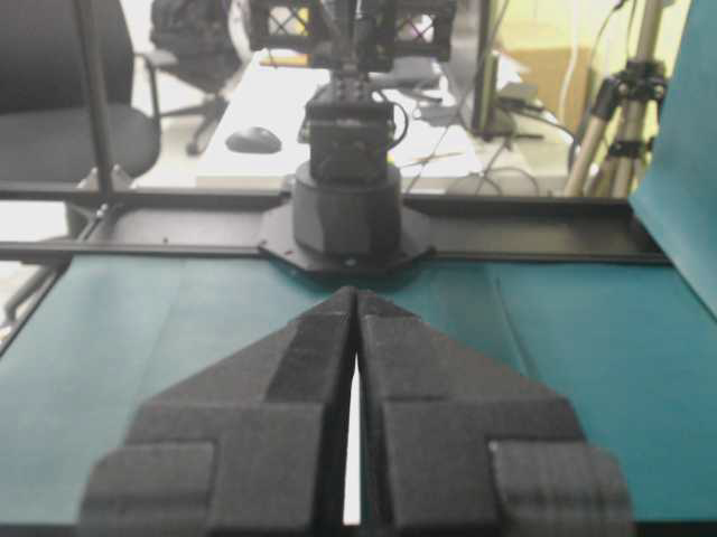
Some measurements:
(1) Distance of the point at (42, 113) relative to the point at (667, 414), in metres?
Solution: 1.555 m
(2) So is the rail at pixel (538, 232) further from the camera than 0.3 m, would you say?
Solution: yep
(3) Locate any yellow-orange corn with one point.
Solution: yellow-orange corn not visible
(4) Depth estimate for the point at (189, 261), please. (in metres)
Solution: 0.682 m
